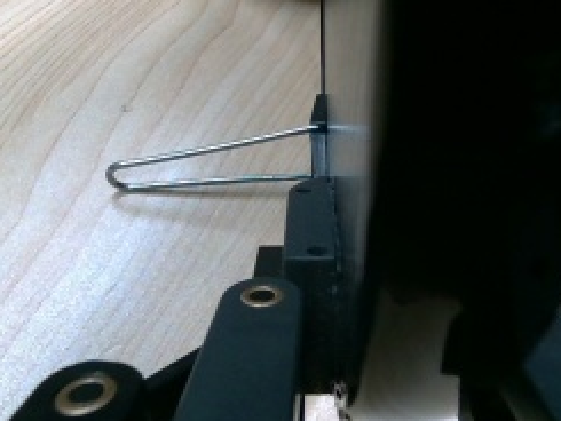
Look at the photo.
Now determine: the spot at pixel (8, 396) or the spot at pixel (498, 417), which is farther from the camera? the spot at pixel (8, 396)
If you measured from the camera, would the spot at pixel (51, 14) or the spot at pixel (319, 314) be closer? the spot at pixel (319, 314)
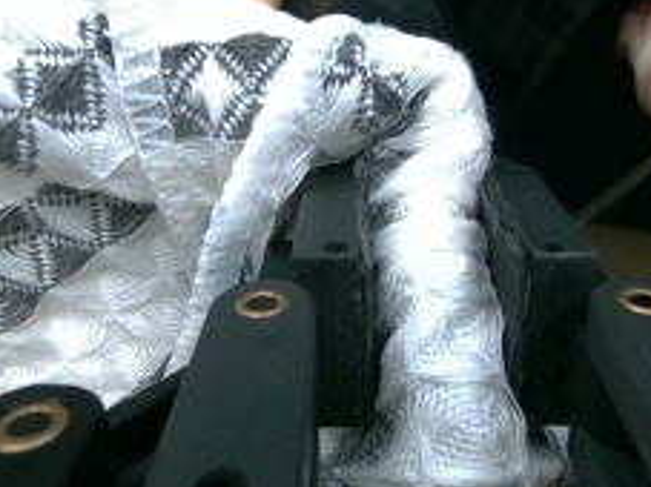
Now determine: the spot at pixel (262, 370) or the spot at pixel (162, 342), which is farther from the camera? the spot at pixel (162, 342)
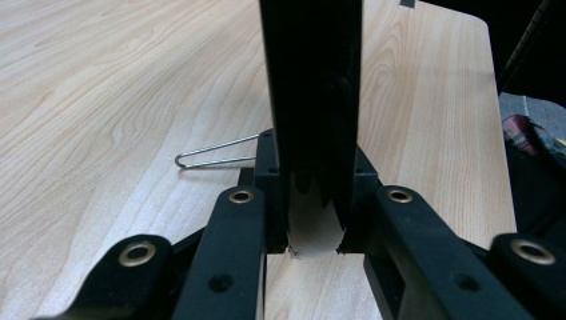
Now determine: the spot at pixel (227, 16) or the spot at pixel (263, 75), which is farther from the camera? the spot at pixel (227, 16)
